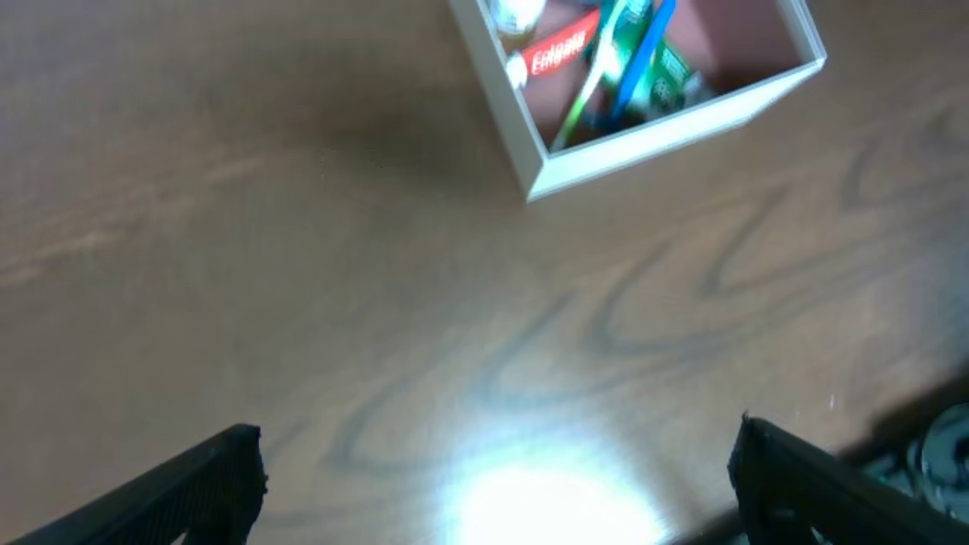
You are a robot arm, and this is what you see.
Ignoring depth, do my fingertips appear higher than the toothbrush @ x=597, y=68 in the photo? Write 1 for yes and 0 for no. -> 0
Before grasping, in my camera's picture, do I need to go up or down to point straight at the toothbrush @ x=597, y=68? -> up
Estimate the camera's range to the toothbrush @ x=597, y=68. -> 0.359 m
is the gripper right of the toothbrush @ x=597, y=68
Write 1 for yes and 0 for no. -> 0
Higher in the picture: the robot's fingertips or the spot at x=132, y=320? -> the spot at x=132, y=320
